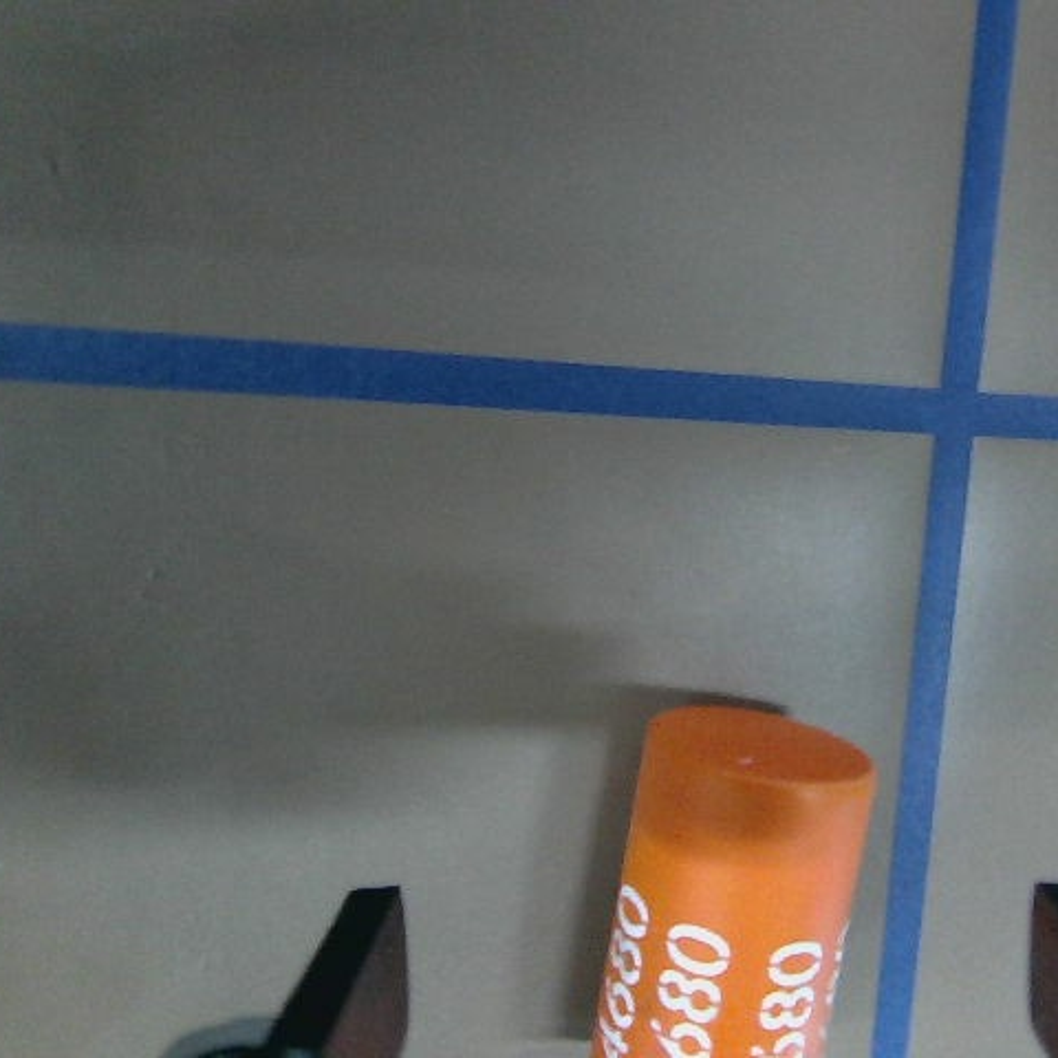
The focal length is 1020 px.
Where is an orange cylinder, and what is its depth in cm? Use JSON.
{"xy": [754, 803], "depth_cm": 18.7}
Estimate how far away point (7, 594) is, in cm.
18.5
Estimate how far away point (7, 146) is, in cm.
17.5
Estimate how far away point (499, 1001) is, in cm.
22.1
